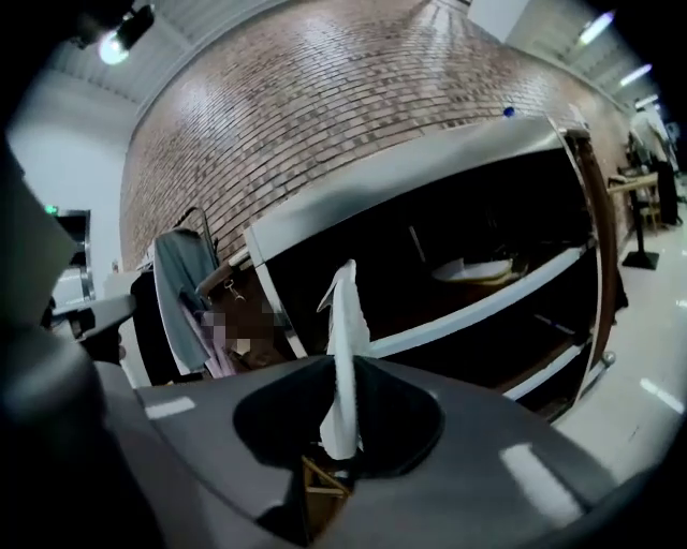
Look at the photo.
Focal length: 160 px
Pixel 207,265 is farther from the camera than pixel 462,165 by 47 centimeters.
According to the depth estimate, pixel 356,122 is 66 centimeters from the camera.
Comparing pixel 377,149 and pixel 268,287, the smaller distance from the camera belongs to pixel 268,287.
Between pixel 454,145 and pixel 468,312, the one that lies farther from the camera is pixel 468,312.
